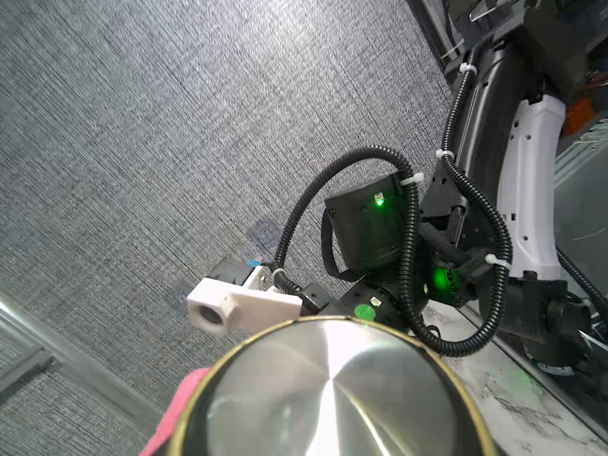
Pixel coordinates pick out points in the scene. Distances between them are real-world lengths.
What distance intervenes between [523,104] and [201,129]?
51.5cm

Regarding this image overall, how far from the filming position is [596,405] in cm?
25.7

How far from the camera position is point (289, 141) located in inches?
21.21

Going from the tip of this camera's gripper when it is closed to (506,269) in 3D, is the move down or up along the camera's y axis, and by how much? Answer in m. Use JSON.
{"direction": "up", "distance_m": 0.022}

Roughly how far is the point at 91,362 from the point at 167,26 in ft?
2.223

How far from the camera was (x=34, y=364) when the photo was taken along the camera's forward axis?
0.544 meters

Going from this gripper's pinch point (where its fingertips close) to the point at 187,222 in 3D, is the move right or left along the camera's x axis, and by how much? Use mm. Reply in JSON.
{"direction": "left", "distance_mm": 252}

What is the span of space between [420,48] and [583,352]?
55.9 cm

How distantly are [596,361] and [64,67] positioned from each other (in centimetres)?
91.3

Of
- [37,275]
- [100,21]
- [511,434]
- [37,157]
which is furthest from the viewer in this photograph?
[37,275]

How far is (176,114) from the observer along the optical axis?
1.697 feet

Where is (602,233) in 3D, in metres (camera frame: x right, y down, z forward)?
(0.518, 0.008, 0.396)

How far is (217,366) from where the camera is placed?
0.273 feet

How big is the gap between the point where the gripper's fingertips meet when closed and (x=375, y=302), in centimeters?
10.3

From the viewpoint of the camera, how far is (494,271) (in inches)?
7.48

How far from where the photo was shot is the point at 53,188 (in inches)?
21.06

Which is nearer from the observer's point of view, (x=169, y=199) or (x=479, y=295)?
(x=479, y=295)

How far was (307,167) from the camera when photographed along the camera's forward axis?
1.811ft

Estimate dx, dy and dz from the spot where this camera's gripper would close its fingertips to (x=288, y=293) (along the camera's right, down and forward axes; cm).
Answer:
(-1.9, -0.7, 9.3)

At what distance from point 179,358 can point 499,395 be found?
0.644 meters

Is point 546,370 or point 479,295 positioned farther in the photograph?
point 546,370

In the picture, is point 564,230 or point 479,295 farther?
point 564,230

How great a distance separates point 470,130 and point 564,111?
0.119m

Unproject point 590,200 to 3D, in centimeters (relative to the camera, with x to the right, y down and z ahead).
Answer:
(57.0, -5.2, 45.7)

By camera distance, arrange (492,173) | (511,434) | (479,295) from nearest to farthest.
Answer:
(479,295), (492,173), (511,434)

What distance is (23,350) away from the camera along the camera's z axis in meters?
0.555

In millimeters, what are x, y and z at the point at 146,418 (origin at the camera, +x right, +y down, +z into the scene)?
(-372, 425, 633)
